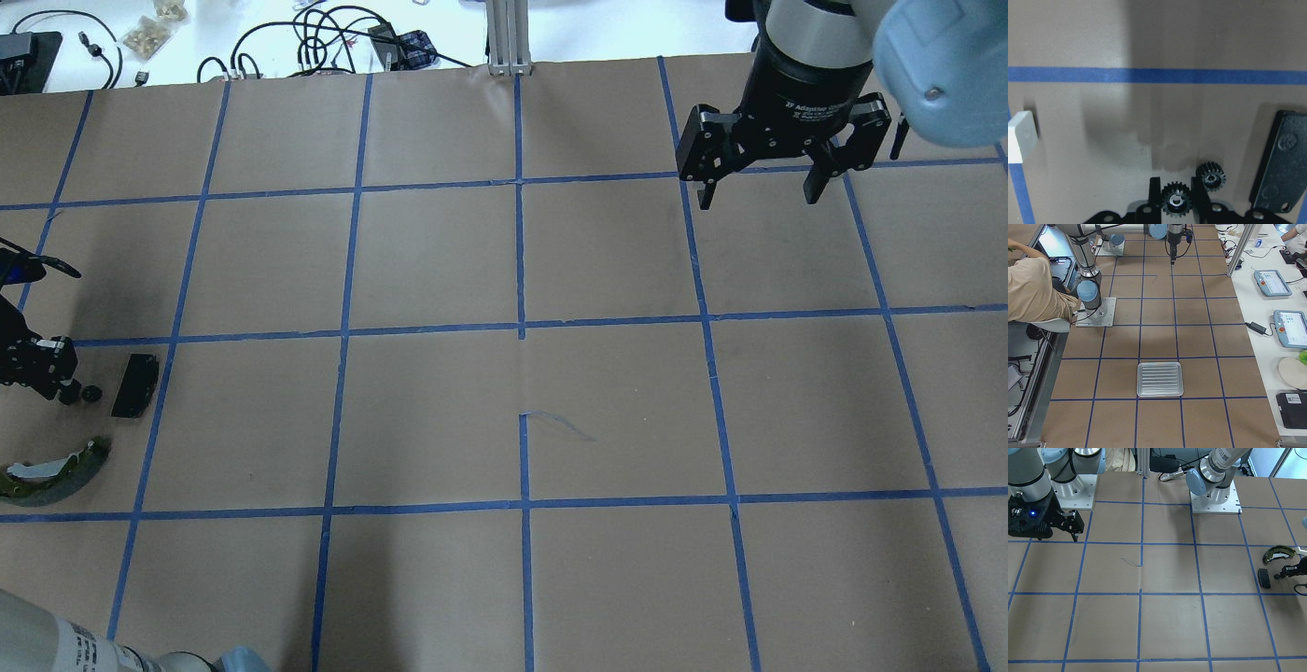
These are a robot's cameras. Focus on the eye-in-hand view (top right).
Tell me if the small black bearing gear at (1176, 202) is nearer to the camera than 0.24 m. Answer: Yes.
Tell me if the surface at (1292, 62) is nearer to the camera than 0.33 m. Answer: Yes.
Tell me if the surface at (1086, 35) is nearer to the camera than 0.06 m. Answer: No.
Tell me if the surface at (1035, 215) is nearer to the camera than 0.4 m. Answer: Yes.
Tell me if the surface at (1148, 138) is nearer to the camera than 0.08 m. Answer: No.
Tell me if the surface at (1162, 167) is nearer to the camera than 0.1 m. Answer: No.
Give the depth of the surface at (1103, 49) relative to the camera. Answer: ~0.140 m.
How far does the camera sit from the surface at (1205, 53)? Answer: ~0.147 m.
